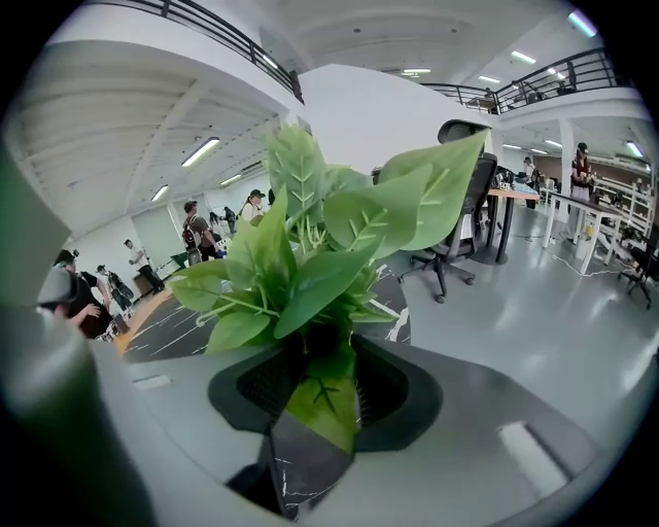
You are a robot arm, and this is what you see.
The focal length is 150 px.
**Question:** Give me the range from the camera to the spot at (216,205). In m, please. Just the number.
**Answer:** 4.81

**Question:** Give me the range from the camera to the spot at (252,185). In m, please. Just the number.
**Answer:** 4.55

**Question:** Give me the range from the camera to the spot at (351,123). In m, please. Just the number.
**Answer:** 2.46

